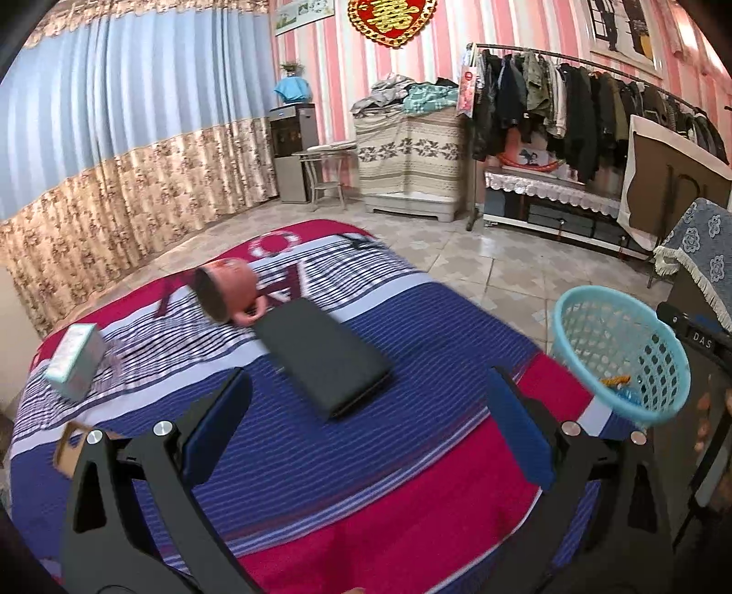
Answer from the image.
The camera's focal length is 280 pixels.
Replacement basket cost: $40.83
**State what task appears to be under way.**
The gripper seems to be about to pick up an item from the striped cloth.

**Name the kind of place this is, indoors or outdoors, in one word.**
Indoors

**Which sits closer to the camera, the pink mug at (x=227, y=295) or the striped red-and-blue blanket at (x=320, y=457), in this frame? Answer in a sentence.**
In this photo, of the pink mug at (x=227, y=295) and the striped red-and-blue blanket at (x=320, y=457), the one closer to the camera is the striped red-and-blue blanket.

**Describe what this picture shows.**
A gripper reaches over a striped cloth holding a pink mug, a flat black item and a small light-coloured box, with a light blue basket to the right and a clothes rack and curtains in the background.

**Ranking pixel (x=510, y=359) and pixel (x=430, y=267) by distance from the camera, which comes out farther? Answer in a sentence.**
From the camera's viewpoint, the farther of pixel (x=510, y=359) and pixel (x=430, y=267) is pixel (x=430, y=267).

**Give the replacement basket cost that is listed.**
$40.83

